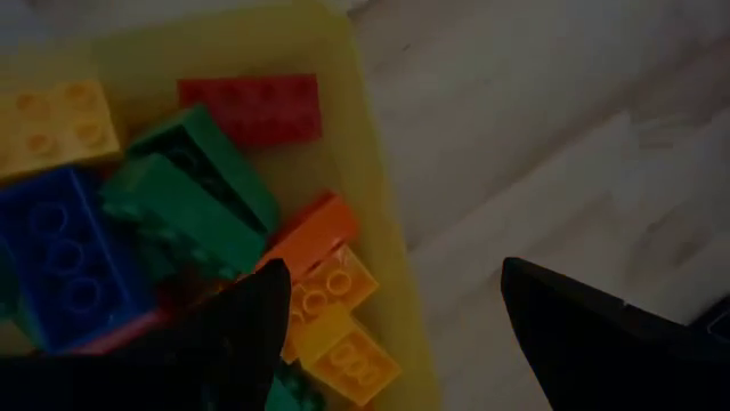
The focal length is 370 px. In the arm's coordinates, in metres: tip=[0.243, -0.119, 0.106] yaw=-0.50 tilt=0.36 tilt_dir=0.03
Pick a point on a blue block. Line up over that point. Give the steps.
Blue block: at (84, 284)
Spot straight below the gripper: (351, 232)
Error right in the image ≈ -0.101 m
Error up in the image ≈ -0.011 m
Image right, in the arm's axes = (cos(yaw), sin(yaw)) = (cos(-0.50), sin(-0.50)) = (0.878, -0.479)
Image up, in the arm's axes = (-sin(yaw), cos(yaw)) = (0.479, 0.878)
Move = error right × image right + error up × image up = -0.101 × (0.878, -0.479) + (-0.011) × (0.479, 0.878) = (-0.094, 0.039) m
New position = tip + move = (0.243, -0.119) + (-0.094, 0.039) = (0.149, -0.080) m
Distance to move = √((-0.094)² + 0.039²) = 0.102 m
Already lined up (within 0.02 m)? 0.102 ≥ 0.02, so no
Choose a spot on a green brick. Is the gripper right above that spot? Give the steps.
Green brick: at (153, 195)
Spot straight below the gripper: (351, 232)
Error right in the image ≈ -0.076 m
Error up in the image ≈ 0.020 m
Image right, in the arm's axes = (cos(yaw), sin(yaw)) = (cos(-0.50), sin(-0.50)) = (0.878, -0.479)
Image up, in the arm's axes = (-sin(yaw), cos(yaw)) = (0.479, 0.878)
Move = error right × image right + error up × image up = -0.076 × (0.878, -0.479) + 0.020 × (0.479, 0.878) = (-0.057, 0.054) m
New position = tip + move = (0.243, -0.119) + (-0.057, 0.054) = (0.186, -0.065) m
Distance to move = √((-0.057)² + 0.054²) = 0.079 m
Lined up (within 0.02 m)? 0.079 ≥ 0.02, so no
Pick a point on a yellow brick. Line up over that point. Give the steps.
Yellow brick: at (59, 131)
Spot straight below the gripper: (351, 232)
Error right in the image ≈ -0.106 m
Error up in the image ≈ 0.044 m
Image right, in the arm's axes = (cos(yaw), sin(yaw)) = (cos(-0.50), sin(-0.50)) = (0.878, -0.479)
Image up, in the arm's axes = (-sin(yaw), cos(yaw)) = (0.479, 0.878)
Move = error right × image right + error up × image up = -0.106 × (0.878, -0.479) + 0.044 × (0.479, 0.878) = (-0.072, 0.089) m
New position = tip + move = (0.243, -0.119) + (-0.072, 0.089) = (0.171, -0.030) m
Distance to move = √((-0.072)² + 0.089²) = 0.114 m
Already lined up (within 0.02 m)? 0.114 ≥ 0.02, so no
